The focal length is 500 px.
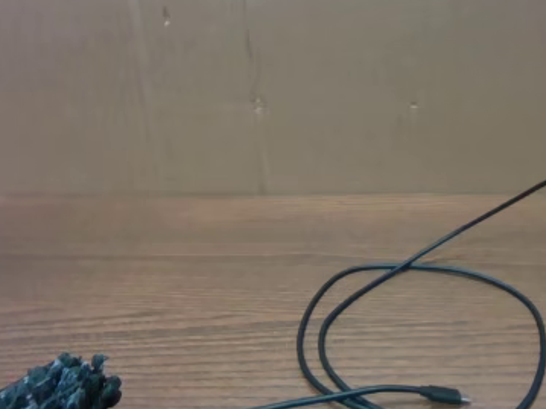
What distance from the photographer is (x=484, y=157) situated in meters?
0.574

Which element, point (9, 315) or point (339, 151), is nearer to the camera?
point (9, 315)

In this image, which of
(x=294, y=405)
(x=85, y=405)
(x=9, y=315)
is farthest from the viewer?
(x=9, y=315)

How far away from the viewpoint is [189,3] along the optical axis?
59.4cm

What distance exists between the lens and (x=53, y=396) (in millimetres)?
85

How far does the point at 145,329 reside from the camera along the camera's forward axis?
1.411ft

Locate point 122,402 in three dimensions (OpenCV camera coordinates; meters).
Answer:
(-0.102, 0.136, 0.357)

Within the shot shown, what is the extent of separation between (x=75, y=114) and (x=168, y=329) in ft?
1.267

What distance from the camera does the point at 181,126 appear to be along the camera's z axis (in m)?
0.659

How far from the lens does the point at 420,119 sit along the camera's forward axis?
57.6 cm

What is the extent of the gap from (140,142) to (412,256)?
15.59 inches

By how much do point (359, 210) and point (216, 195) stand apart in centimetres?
20.2

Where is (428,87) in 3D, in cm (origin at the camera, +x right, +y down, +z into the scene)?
(18.3, -13.8, 55.9)

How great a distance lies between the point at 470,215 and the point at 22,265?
1.613 feet

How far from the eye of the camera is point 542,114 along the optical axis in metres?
0.536

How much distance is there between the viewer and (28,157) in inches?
29.01

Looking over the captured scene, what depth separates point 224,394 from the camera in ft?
1.147

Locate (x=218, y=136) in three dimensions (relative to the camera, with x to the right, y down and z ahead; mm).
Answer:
(-67, -88, 653)

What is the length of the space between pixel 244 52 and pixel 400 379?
0.421 m

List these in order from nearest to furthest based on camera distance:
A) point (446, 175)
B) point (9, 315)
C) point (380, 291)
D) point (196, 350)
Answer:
point (196, 350) → point (380, 291) → point (9, 315) → point (446, 175)

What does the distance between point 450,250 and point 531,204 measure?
0.150 m

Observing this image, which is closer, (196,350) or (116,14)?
(196,350)

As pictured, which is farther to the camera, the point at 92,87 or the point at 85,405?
the point at 92,87
